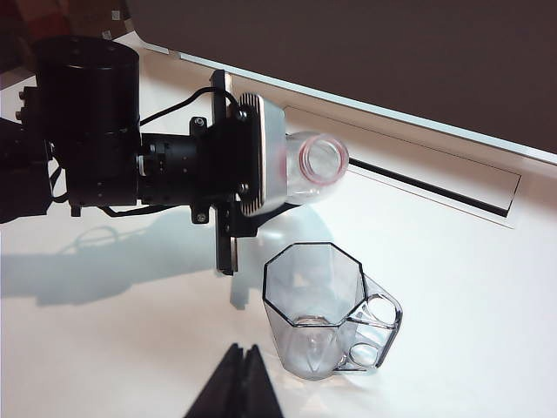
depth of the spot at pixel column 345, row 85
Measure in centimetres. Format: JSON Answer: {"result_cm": 65.3}
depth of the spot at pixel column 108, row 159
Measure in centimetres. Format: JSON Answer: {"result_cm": 28.0}
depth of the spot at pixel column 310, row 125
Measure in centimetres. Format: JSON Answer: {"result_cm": 64.5}
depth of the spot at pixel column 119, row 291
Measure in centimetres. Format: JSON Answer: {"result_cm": 42.2}
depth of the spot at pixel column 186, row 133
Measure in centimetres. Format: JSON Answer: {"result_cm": 63.8}
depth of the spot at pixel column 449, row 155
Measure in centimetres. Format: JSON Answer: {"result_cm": 57.6}
